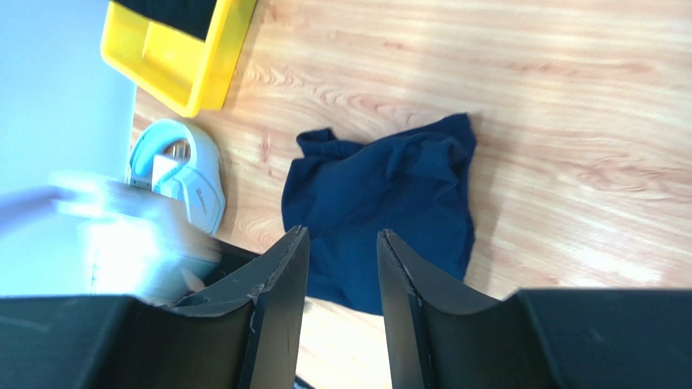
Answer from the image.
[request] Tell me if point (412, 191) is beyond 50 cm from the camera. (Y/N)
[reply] N
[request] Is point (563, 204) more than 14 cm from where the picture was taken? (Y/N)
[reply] Y
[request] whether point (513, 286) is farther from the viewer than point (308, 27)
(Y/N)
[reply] N
